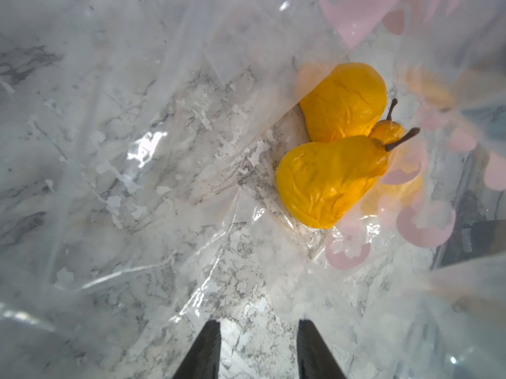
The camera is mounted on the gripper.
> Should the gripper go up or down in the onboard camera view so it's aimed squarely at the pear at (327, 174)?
up
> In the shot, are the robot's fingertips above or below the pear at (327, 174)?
below
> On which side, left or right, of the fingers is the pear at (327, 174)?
right
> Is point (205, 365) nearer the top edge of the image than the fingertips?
no
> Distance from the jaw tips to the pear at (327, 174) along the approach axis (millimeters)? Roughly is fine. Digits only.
91
